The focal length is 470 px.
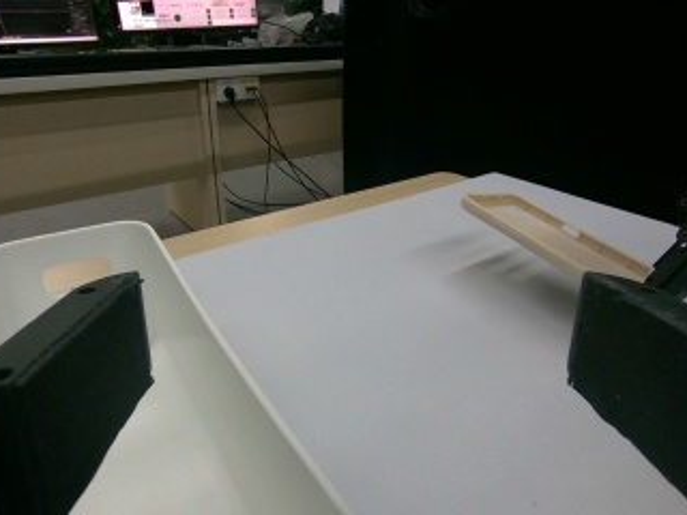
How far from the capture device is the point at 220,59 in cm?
112.4

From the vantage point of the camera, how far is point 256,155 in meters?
1.802

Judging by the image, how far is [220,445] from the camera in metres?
0.251

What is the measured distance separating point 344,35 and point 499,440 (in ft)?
4.416

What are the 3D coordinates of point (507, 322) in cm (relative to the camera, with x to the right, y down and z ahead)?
(13.2, 5.3, 38.3)

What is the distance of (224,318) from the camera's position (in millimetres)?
371

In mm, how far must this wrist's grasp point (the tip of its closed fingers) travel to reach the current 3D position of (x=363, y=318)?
270

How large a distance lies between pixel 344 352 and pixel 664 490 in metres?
0.197

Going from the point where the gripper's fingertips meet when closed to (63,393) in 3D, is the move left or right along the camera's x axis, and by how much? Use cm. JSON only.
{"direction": "left", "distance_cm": 4.4}

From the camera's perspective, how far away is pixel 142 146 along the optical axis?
5.054ft

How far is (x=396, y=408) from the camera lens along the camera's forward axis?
0.294m

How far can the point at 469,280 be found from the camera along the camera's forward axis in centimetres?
44.4

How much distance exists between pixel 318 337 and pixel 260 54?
3.414 ft

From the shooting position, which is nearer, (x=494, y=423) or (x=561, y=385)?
(x=494, y=423)

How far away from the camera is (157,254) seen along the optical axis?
0.905 feet

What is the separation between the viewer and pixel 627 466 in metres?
0.263

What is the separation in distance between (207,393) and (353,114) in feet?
4.460

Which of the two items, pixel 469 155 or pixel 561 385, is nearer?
pixel 561 385

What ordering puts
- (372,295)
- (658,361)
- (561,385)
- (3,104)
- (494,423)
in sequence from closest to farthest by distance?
1. (658,361)
2. (494,423)
3. (561,385)
4. (372,295)
5. (3,104)

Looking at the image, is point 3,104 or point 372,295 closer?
point 372,295

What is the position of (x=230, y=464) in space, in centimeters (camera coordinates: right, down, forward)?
(-5.9, 10.8, 24.0)

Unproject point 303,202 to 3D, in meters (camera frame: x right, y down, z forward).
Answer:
(-0.195, -0.265, 2.249)

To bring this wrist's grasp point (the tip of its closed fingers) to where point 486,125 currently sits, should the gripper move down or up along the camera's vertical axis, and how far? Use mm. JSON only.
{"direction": "up", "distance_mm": 370}

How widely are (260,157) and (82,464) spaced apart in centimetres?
182.1

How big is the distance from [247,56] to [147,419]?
109.2cm

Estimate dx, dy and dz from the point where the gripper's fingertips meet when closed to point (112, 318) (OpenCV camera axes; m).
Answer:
(-0.044, 0.003, -0.035)

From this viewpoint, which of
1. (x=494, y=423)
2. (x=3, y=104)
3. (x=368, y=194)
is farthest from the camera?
(x=3, y=104)
